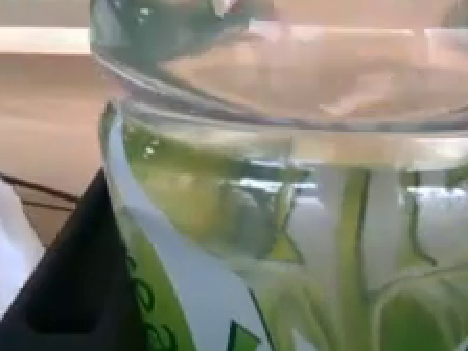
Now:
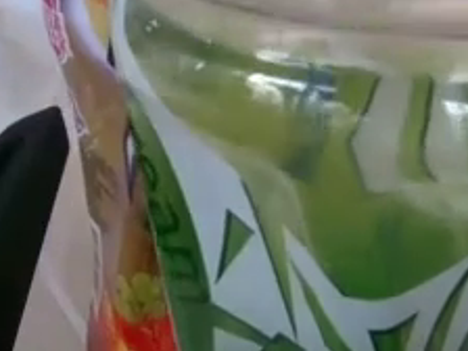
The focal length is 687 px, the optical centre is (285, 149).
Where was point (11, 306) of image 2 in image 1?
on the gripper
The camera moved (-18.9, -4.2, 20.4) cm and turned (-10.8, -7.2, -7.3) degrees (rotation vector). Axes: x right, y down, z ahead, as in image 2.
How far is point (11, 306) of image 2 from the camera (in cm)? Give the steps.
Match in image 1: it moves with the camera, so can't triangulate
Estimated depth: about 9.6 cm
